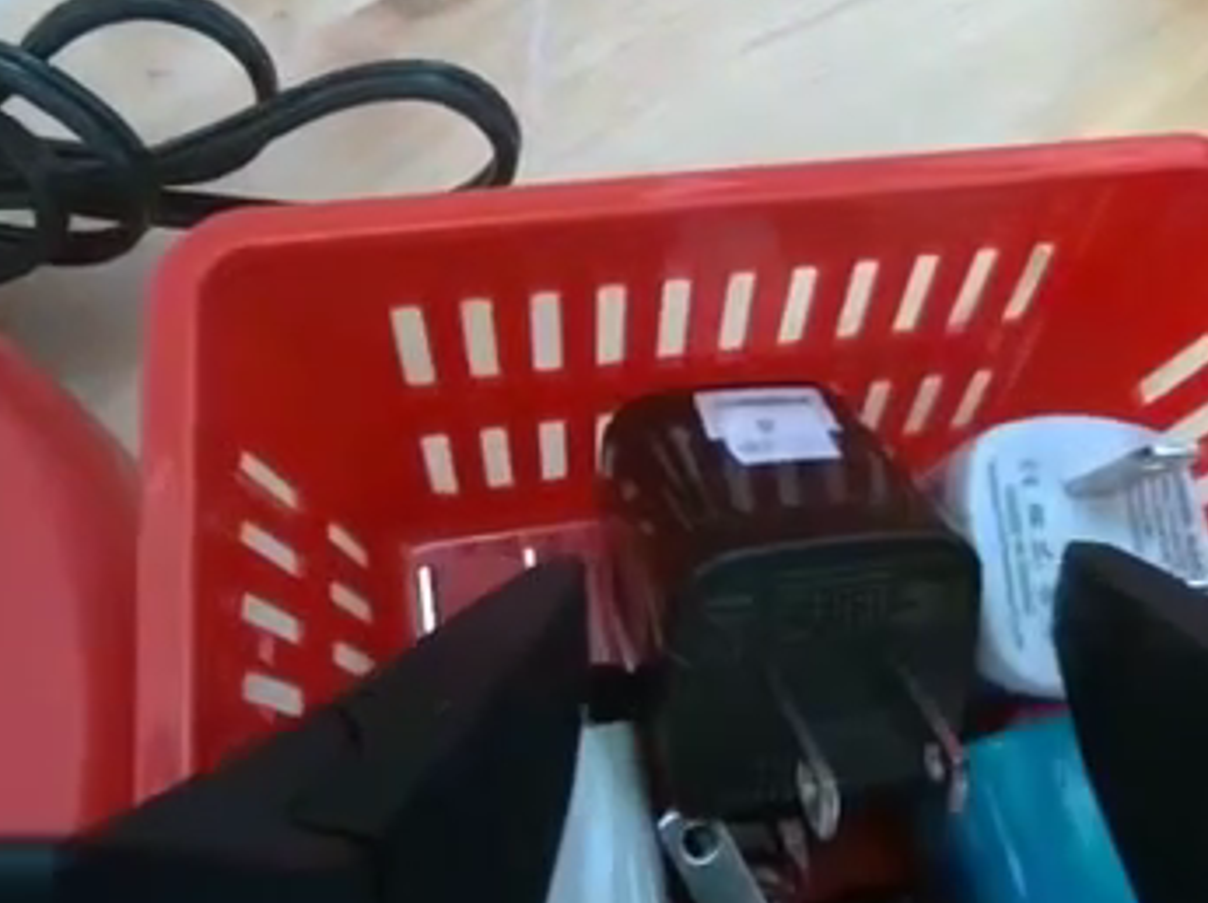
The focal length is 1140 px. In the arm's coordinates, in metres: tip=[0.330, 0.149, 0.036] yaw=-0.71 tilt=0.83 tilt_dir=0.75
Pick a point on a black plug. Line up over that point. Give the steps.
Black plug: at (779, 610)
Where the gripper would land: (837, 590)
Gap right in the image: about -0.007 m
Gap up in the image: about -0.003 m
Image right, in the arm's axes = (cos(yaw), sin(yaw)) = (cos(-0.71), sin(-0.71)) = (0.758, -0.652)
Image up, in the arm's axes = (-sin(yaw), cos(yaw)) = (0.652, 0.758)
Move = gap right * image right + gap up * image up = -0.007 * (0.758, -0.652) + (-0.003) * (0.652, 0.758) = (-0.007, 0.002) m
New position = tip + move = (0.330, 0.149) + (-0.007, 0.002) = (0.323, 0.151) m
Length of the move = sqrt((-0.007)^2 + 0.002^2) = 0.007 m
Lined up already (within 0.02 m)? 0.007 < 0.02, so yes
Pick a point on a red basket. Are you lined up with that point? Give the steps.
Red basket: at (306, 351)
Where the gripper would land: (837, 590)
Gap right in the image: about -0.053 m
Gap up in the image: about 0.022 m
Image right, in the arm's axes = (cos(yaw), sin(yaw)) = (cos(-0.71), sin(-0.71)) = (0.758, -0.652)
Image up, in the arm's axes = (-sin(yaw), cos(yaw)) = (0.652, 0.758)
Move = gap right * image right + gap up * image up = -0.053 * (0.758, -0.652) + 0.022 * (0.652, 0.758) = (-0.026, 0.051) m
New position = tip + move = (0.330, 0.149) + (-0.026, 0.051) = (0.304, 0.200) m
Length of the move = sqrt((-0.026)^2 + 0.051^2) = 0.057 m
Lined up (within 0.02 m)? 0.057 >= 0.02, so no
